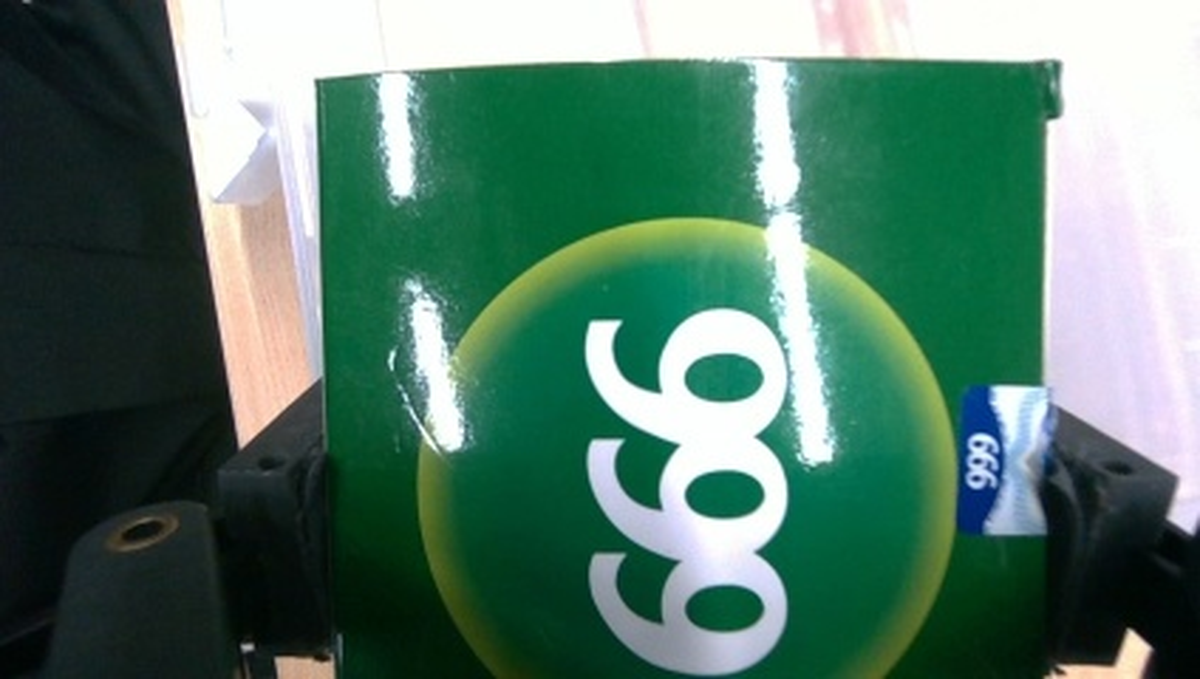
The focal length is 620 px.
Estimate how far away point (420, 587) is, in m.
0.069
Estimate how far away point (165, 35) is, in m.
0.265
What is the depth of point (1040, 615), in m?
0.068
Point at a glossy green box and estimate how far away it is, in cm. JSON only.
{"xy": [686, 281], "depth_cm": 6.4}
